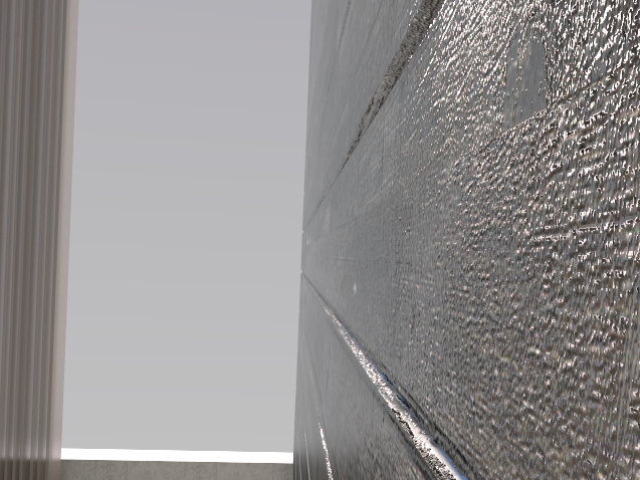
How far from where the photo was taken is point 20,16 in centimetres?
334

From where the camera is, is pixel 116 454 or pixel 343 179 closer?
pixel 343 179

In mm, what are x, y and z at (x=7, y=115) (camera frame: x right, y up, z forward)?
(-1134, 451, 3341)

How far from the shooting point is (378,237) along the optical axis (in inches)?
15.8

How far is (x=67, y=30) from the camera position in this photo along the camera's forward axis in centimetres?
334

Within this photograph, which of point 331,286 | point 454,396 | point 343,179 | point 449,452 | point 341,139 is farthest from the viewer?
point 331,286

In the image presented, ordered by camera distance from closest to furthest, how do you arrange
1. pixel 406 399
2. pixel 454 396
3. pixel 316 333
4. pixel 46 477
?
1. pixel 454 396
2. pixel 406 399
3. pixel 316 333
4. pixel 46 477

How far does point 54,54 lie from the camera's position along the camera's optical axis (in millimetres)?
3334

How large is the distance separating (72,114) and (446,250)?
10.9 feet

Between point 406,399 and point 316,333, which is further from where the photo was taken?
point 316,333

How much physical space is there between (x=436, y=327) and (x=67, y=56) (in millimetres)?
3327

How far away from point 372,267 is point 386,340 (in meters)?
0.08

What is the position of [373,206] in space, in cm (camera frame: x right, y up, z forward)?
(3, 2, 43)

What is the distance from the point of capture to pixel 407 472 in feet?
0.91

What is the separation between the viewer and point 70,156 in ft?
11.1

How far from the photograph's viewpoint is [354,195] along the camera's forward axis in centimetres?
57

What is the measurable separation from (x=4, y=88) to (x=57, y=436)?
1285 mm

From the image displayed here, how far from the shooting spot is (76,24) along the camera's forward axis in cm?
338

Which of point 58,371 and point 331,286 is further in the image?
point 58,371

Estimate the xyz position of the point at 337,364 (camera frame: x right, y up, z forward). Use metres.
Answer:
(0.01, -0.09, 0.68)

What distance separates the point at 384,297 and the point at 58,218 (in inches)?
123

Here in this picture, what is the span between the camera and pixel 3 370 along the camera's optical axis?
3304 millimetres

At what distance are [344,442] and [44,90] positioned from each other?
10.0ft
